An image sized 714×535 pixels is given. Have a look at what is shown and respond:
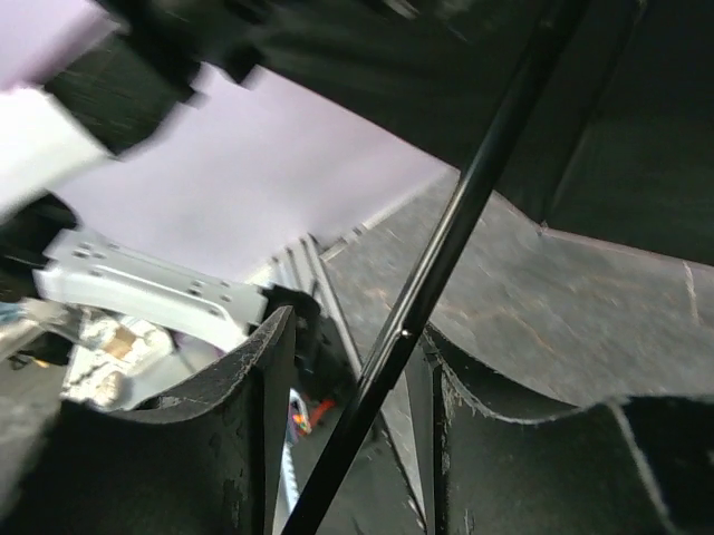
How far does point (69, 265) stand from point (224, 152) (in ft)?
1.076

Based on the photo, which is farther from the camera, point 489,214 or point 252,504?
point 489,214

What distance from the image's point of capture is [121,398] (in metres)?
0.735

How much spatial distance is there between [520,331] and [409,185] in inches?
13.54

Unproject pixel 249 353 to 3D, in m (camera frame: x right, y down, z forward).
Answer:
(-0.025, 0.020, 0.105)

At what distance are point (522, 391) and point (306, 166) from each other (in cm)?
65.7

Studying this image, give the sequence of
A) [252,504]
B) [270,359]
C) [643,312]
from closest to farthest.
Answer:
1. [252,504]
2. [270,359]
3. [643,312]

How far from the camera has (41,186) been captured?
30.3cm

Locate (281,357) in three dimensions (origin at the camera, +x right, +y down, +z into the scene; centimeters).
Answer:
(-1.7, 2.1, 10.3)

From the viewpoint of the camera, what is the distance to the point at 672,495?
0.030 m

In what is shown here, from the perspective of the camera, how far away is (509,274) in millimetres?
505

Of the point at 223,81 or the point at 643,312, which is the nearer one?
the point at 643,312

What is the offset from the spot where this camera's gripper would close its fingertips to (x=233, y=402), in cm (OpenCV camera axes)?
(-2.0, 0.6, -7.1)

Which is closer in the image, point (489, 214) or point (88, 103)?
point (88, 103)

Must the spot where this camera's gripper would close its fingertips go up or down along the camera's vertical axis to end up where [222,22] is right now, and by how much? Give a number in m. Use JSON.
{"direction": "up", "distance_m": 0.133}

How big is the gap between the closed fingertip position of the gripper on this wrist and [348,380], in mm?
382

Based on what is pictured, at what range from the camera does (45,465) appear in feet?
0.102

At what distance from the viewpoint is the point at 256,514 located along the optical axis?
0.251 feet

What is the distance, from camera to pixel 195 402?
7.6cm

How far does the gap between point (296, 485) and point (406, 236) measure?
0.356 meters

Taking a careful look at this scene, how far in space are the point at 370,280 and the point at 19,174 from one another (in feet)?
1.371

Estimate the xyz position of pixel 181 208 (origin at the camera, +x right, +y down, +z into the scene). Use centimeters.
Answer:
(-27.4, -9.5, 68.6)

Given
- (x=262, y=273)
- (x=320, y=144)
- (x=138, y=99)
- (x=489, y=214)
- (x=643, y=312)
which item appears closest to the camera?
(x=138, y=99)

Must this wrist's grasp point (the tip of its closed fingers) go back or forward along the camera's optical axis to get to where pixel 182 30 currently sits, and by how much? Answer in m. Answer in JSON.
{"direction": "forward", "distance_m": 0.065}

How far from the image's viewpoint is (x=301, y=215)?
751mm

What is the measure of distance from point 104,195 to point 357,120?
39.5 centimetres

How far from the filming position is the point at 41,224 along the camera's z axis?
383mm
